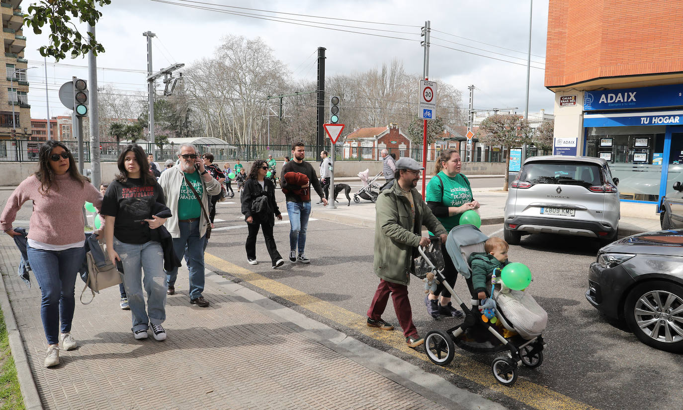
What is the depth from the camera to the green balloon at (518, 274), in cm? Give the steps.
Edge pixels: (500, 276), (531, 276)
Actual size across the line of sight ≈ 22.6 cm
Size in the image = 531 - 500 = 31 px
Focal length ≈ 460 px
Depth = focal length * actual size / size in the image = 460 * 22.6 / 31 = 335.4 cm
